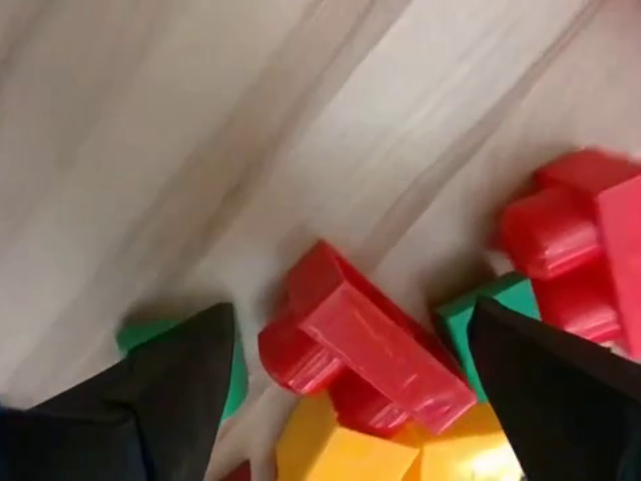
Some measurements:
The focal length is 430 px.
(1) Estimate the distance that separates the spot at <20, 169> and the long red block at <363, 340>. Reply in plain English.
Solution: The segment joining the spot at <20, 169> and the long red block at <363, 340> has a length of 10.4 cm.
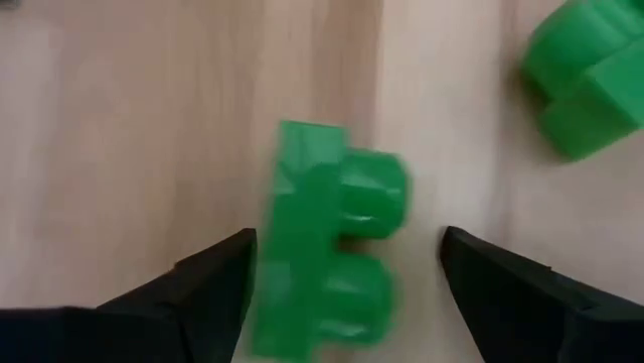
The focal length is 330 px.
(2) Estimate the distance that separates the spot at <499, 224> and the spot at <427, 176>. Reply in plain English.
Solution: The segment joining the spot at <499, 224> and the spot at <427, 176> has a length of 2.7 cm.
